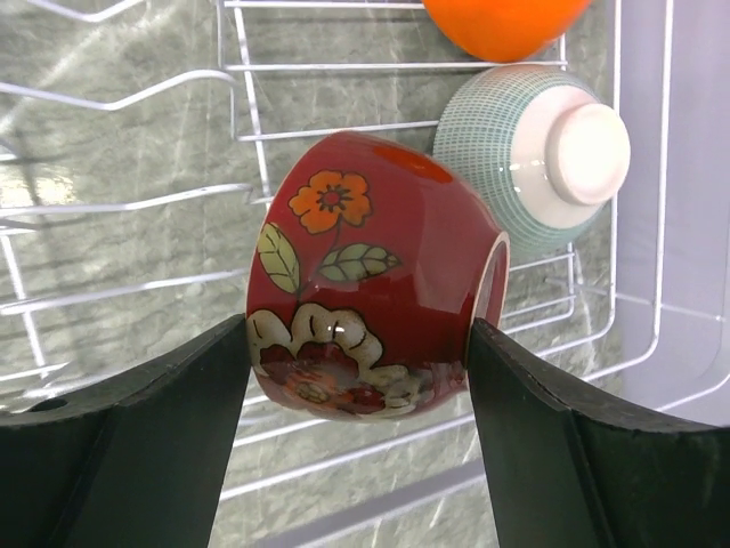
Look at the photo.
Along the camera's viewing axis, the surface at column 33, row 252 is 20.8 cm out.
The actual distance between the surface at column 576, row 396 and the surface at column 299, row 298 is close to 7.8 cm.
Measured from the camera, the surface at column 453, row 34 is 23.7 cm away.
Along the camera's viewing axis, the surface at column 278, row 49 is 23.1 cm out.
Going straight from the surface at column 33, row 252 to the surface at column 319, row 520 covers 22.6 cm.
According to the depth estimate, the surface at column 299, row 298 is 13.0 cm from the camera.
